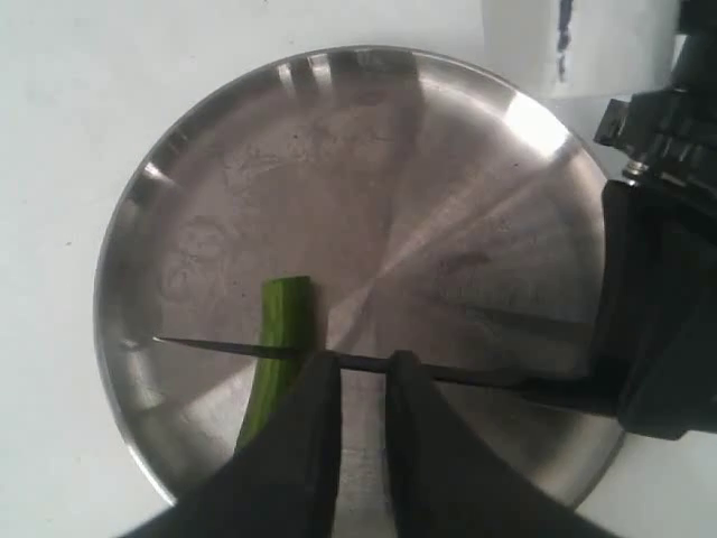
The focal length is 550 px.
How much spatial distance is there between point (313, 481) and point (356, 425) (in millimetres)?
186

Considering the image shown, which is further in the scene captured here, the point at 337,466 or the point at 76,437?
the point at 76,437

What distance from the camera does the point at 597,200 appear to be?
286 millimetres

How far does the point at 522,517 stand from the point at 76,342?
0.849 feet

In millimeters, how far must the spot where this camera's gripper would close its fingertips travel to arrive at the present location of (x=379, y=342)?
144

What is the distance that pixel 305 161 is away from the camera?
11.81 inches

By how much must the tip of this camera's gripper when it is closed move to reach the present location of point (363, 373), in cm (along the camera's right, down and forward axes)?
(0.2, 2.9, 13.9)

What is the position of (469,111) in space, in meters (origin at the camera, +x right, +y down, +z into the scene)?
(0.064, -0.075, 0.310)

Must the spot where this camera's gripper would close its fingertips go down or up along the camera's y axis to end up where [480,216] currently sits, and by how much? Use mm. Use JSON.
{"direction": "up", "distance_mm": 46}

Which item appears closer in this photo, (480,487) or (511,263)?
(480,487)

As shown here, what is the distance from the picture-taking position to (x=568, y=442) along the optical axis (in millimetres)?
246

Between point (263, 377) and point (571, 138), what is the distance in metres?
0.204

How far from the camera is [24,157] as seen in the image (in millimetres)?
309

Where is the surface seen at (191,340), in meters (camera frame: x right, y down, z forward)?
(-0.079, 0.046, 0.264)

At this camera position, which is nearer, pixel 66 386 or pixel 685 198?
pixel 685 198

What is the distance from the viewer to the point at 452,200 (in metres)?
0.291

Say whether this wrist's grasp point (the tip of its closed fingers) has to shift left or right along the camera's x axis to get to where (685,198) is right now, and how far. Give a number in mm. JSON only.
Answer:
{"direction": "right", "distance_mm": 90}

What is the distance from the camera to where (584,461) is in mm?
243

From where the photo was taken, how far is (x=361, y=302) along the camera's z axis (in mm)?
270

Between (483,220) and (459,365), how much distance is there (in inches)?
3.02

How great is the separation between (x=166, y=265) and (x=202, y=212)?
3.3 centimetres

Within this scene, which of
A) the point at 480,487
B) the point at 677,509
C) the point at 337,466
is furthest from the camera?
the point at 677,509

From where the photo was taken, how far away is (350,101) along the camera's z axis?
314mm

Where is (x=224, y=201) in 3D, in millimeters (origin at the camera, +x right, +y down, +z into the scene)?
(-70, -23, 292)

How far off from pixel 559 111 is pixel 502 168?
0.163 ft

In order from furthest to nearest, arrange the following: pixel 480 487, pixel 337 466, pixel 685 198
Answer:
1. pixel 685 198
2. pixel 337 466
3. pixel 480 487

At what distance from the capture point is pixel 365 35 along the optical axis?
332mm
